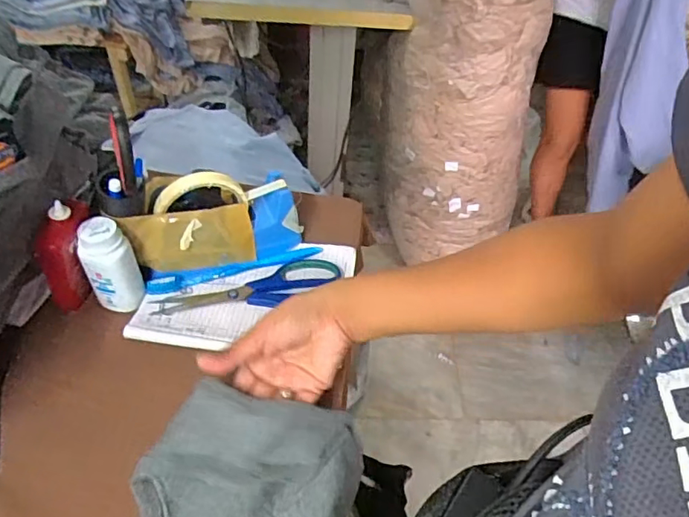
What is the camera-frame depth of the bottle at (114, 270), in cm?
49.9
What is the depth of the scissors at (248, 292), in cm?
54.5
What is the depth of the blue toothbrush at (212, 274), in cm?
56.1
